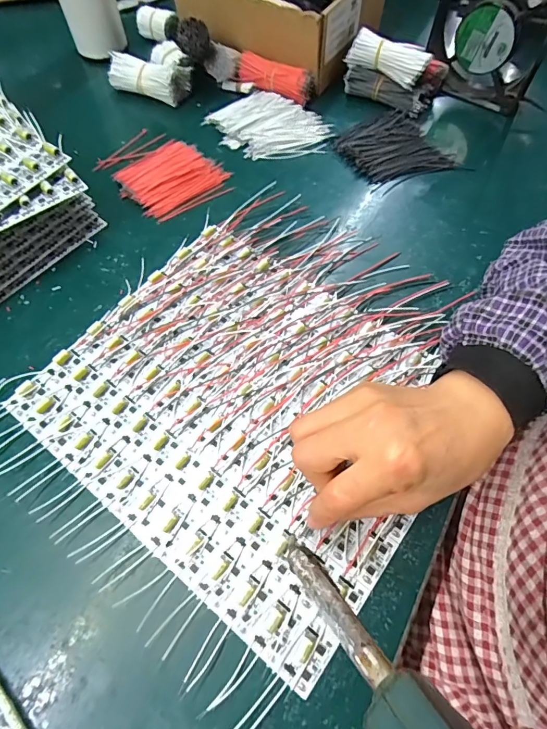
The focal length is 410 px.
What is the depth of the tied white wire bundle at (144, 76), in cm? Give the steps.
Endpoints: (108, 70), (191, 89)
Real size ≈ 10.2 cm
Apparent size = sqrt((191 - 108)^2 + (89 - 70)^2) = 85 px
Depth = focal length * real size / apparent size = 410 * 10.2 / 85 = 49.2 cm
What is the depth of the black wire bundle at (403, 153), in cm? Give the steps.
Endpoints: (332, 143), (460, 166)
Real size ≈ 14.2 cm
Apparent size = sqrt((460 - 332)^2 + (166 - 143)^2) = 130 px
Depth = focal length * real size / apparent size = 410 * 14.2 / 130 = 44.8 cm
